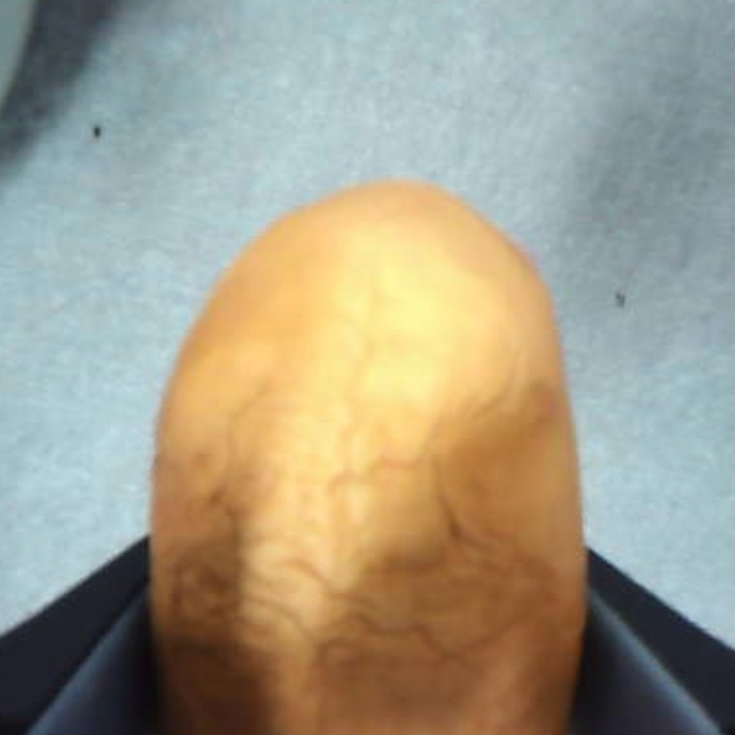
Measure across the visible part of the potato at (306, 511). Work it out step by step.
True size ≈ 4.6 cm
Edges: (155, 513), (579, 509)
Size in pixels = √((579 - 155)² + (513 - 509)²) = 424 px
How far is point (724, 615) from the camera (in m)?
0.313
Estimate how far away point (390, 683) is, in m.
0.081
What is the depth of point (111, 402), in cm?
31.9
